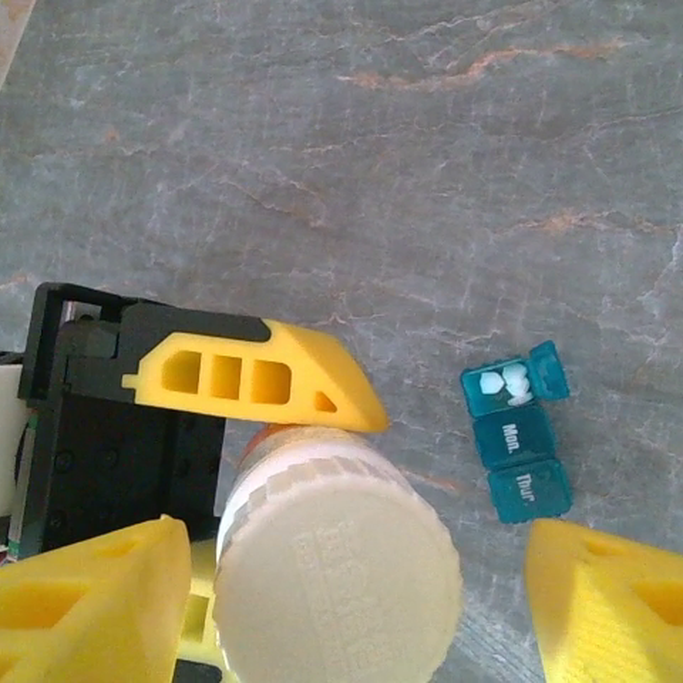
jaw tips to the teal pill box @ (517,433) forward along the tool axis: 177 mm
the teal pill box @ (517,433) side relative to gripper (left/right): right
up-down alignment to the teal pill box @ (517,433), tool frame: 104 mm down
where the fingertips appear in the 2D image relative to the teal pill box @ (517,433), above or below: below
